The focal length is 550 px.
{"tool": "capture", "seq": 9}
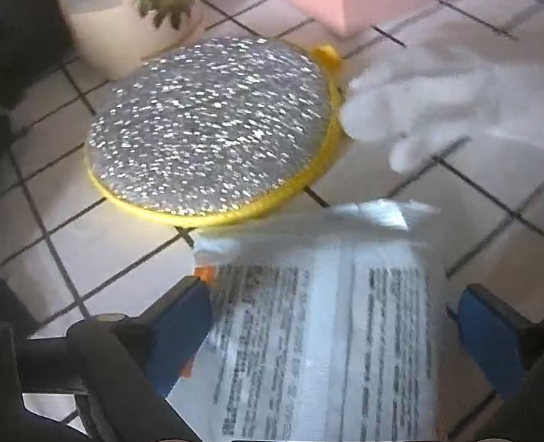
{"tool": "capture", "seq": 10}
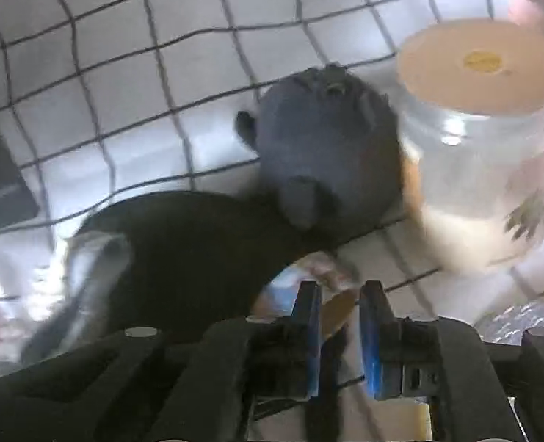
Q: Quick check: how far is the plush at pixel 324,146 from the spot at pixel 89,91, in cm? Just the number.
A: 14.5
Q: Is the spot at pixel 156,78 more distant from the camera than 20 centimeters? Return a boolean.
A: true
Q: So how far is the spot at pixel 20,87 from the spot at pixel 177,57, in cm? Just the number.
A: 9.7
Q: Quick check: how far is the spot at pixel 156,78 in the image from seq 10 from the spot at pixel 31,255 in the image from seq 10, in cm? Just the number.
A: 12.3
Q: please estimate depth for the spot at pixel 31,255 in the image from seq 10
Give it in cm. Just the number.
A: 29.3
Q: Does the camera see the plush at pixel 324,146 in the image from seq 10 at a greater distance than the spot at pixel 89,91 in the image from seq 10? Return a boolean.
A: false
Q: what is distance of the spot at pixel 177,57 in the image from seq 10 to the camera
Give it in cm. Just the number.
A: 28.7
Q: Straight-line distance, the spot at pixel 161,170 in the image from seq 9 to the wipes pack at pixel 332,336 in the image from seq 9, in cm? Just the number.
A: 9.7
